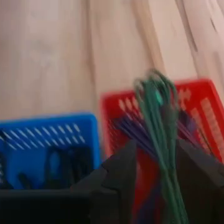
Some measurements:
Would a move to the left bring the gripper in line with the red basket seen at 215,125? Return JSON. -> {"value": false}
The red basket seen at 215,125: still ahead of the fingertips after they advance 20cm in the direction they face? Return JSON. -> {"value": false}
